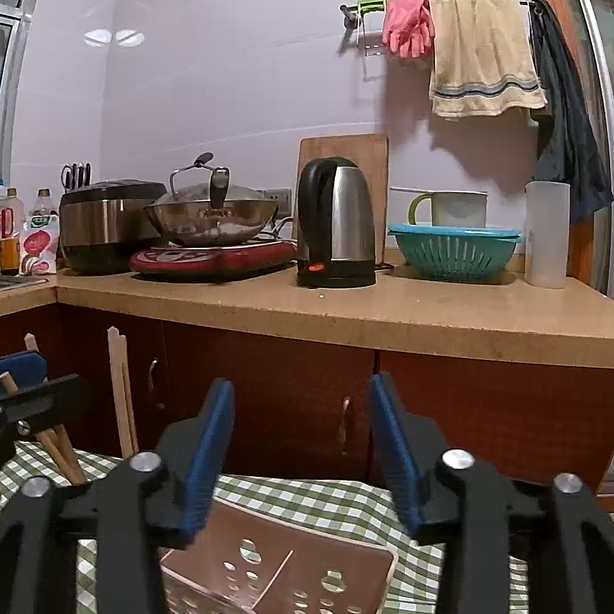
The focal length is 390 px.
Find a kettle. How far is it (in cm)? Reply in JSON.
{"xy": [333, 193], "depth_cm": 63.7}
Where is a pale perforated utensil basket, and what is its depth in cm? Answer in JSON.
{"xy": [256, 577], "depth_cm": 21.0}
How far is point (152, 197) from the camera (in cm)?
96.3
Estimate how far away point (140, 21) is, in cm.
123.8
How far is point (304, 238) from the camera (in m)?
0.667
